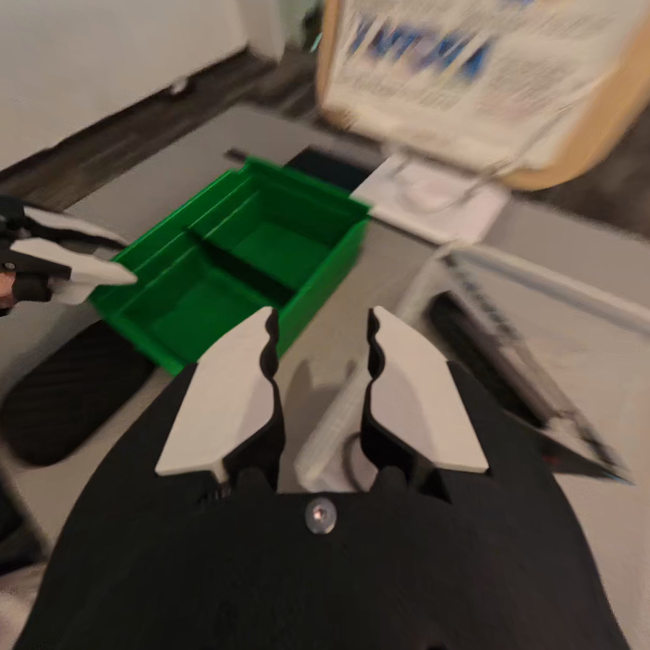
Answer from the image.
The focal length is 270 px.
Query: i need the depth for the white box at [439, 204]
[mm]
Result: 459 mm.
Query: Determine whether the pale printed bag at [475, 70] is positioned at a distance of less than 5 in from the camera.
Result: Nope.
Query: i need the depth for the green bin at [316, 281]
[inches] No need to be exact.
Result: 12 in.
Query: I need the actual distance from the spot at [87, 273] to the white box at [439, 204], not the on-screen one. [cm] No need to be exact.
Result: 49 cm.
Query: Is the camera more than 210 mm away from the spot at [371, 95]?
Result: Yep.
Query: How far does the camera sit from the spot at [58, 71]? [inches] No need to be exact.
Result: 72 in.
